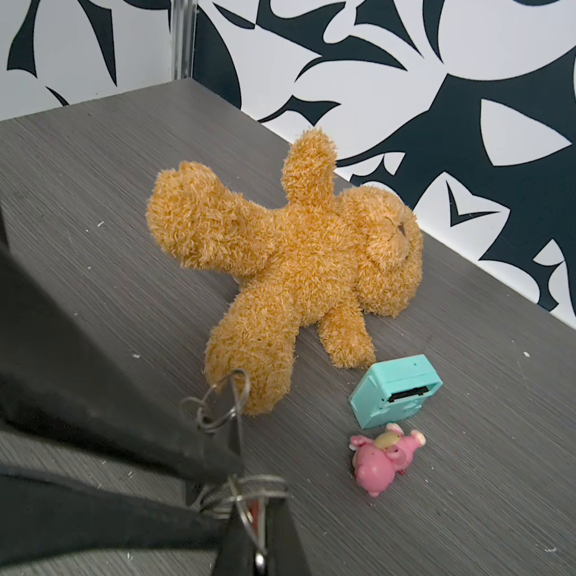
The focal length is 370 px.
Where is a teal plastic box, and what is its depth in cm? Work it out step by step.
Position in the image: (399, 382)
Endpoints: (349, 401), (440, 379)
Size in pixels = sqrt((440 - 349)^2 + (401 - 379)^2) = 94 px
Actual size: about 8.0 cm
Depth = focal length * actual size / size in pixels = 370 * 8.0 / 94 = 31.5 cm
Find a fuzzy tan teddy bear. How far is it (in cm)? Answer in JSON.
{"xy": [325, 258], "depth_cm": 35.9}
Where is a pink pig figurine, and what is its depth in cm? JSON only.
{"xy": [384, 456], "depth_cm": 29.7}
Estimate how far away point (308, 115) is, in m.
0.66
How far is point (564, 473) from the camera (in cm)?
36.2
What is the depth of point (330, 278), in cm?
35.9
